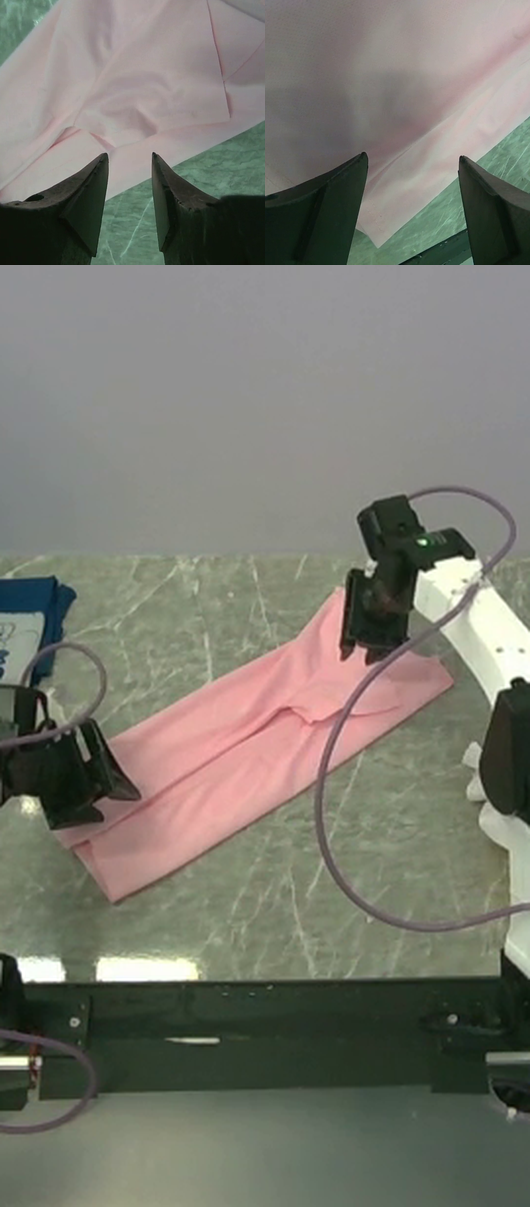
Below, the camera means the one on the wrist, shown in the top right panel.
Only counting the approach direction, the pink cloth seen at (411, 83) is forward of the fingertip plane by 5.1 cm.
